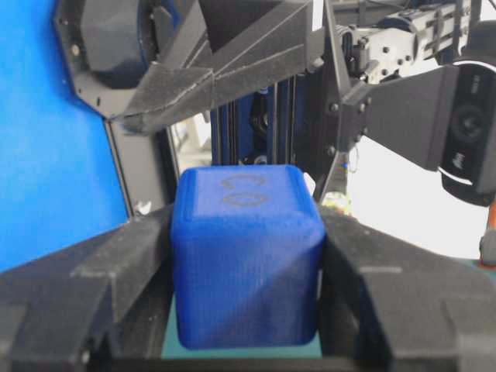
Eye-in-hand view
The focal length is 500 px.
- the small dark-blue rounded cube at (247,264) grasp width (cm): 3.4
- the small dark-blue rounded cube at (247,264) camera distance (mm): 114
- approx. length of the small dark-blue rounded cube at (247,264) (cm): 4.9
